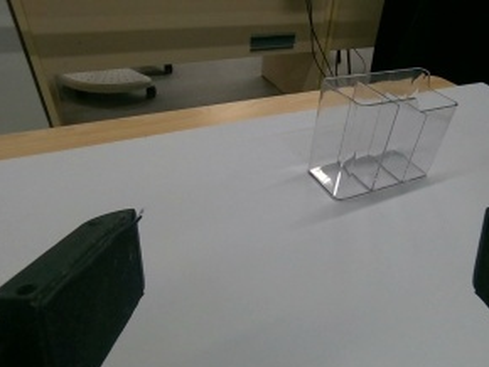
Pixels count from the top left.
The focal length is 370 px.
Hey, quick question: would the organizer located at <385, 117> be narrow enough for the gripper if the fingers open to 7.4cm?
No
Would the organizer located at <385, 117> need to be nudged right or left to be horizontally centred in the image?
Left
